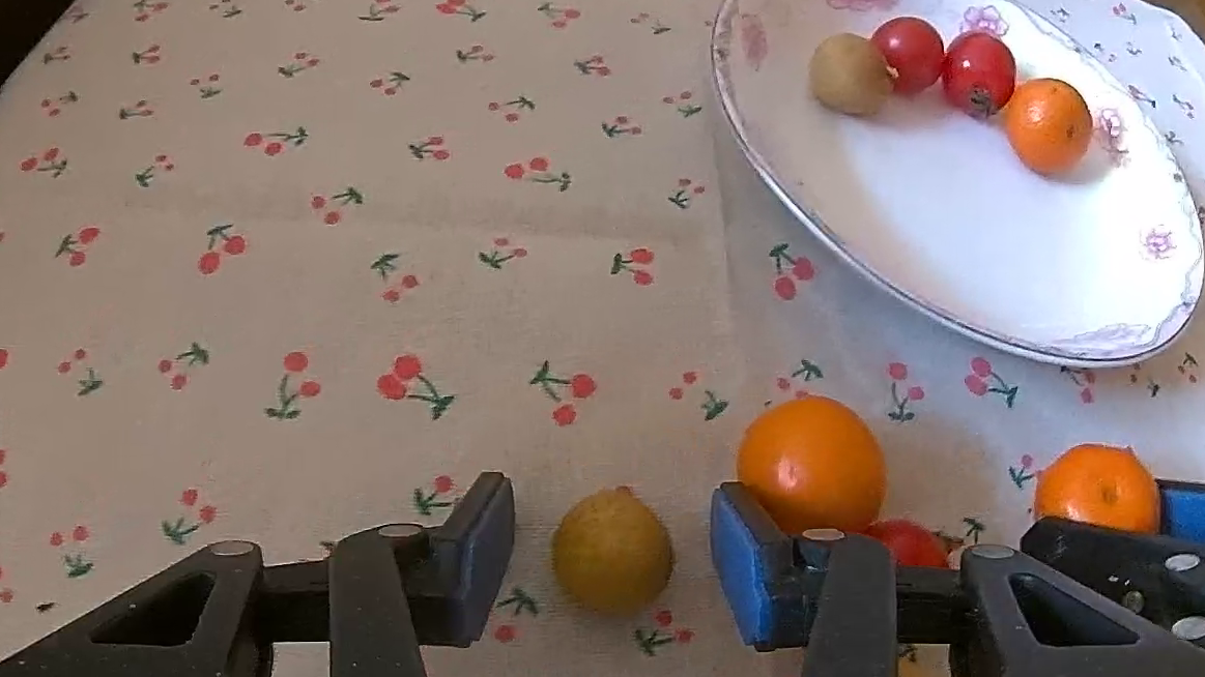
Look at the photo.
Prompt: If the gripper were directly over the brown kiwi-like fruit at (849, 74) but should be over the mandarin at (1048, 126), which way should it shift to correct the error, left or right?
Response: right

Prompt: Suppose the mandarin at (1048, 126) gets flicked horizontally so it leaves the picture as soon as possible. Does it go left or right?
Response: right

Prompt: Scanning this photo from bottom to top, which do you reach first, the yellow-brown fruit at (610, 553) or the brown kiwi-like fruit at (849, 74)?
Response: the yellow-brown fruit

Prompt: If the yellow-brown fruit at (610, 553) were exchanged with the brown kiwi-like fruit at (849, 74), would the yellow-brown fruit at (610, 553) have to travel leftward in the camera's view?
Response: no

